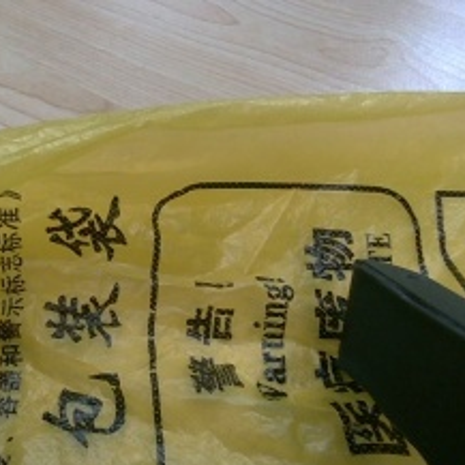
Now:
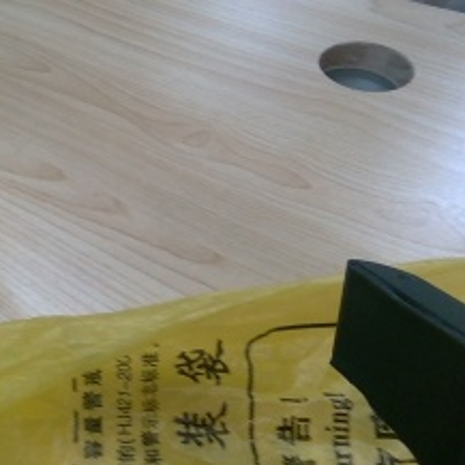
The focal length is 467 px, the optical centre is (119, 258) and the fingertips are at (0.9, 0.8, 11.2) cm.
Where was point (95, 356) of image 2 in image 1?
out of view
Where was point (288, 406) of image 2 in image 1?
[205, 292]
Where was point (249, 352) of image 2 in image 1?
[158, 217]
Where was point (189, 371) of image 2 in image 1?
[67, 239]
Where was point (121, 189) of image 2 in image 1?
out of view
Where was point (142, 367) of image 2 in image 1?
out of view
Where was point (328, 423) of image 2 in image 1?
[259, 316]
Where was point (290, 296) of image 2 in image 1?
[216, 123]
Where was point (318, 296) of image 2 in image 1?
[258, 130]
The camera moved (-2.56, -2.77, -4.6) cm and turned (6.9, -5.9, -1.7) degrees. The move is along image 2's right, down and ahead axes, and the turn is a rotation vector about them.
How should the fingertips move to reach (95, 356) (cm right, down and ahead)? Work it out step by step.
Same point in image 1: out of view, so can't triangulate
Estimated depth ≈ 15.0 cm
Right of the camera = (x - centre x) × depth / focal length = (95 - 119) × 15.0 / 467 = -0.8 cm
Down from the camera = (y - centre y) × depth / focal length = (356 - 258) × 15.0 / 467 = 3.1 cm
Offset = (right, down, depth) - fingertips = (-0.8, 3.1, 15.0) - (0.9, 0.8, 11.2) = (-1.7, 2.3, 3.8) cm
Between the fingers? no
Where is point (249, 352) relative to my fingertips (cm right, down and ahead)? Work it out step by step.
Same point in image 1: (158, 217)
Lens distortion: small
Corrected for the turn = (158, 217) rotated by (-6.9, 5.9, 1.7) degrees = (207, 275)
Shift in y = 275 - 352 = -77 px
Pixels from centre = 275 - 258 = 17 px
Depth = (focal length × move down - pixels from centre × move ahead) / shift = (467 × (-2.77) - 17 × (-4.6)) / (-77) = (-1293.59 - (-78.2)) / (-77) = -1215.39 / (-77) = 15.8 cm
Right of the camera = (x - centre x) × depth / focal length = (249 - 119) × 15.8 / 467 = 4.4 cm
Down from the camera = (y - centre y) × depth / focal length = (352 - 258) × 15.8 / 467 = 3.2 cm
Offset = (right, down, depth) - fingertips = (4.4, 3.2, 15.8) - (0.9, 0.8, 11.2) = (3.5, 2.4, 4.6) cm
Between the fingers? no
